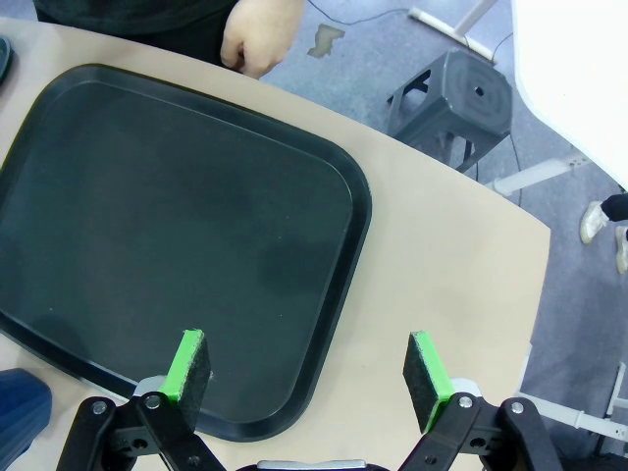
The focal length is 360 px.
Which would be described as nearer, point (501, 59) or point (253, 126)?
point (253, 126)

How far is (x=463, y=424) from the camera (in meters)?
0.083

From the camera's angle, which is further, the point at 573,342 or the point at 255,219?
the point at 573,342

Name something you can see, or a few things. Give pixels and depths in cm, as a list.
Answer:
- dark stool [456,97]: 89.1 cm

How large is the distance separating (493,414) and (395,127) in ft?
3.977

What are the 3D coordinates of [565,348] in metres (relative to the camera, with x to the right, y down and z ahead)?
(1.149, 0.481, 1.286)

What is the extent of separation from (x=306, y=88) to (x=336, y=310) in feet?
3.643

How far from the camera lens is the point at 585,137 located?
40.2 centimetres

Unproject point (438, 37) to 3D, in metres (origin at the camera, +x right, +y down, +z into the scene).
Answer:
(0.561, -0.937, 1.356)

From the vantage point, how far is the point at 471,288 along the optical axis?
1.084 feet

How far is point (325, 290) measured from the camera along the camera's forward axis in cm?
29.6

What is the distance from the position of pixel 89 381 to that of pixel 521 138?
171.0 cm

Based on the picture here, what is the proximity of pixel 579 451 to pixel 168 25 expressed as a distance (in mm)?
2268

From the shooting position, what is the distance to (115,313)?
258 mm

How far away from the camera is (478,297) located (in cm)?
33.1

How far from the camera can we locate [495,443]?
86mm

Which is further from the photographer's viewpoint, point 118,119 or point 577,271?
point 577,271

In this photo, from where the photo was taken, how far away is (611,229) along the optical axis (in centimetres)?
143.2
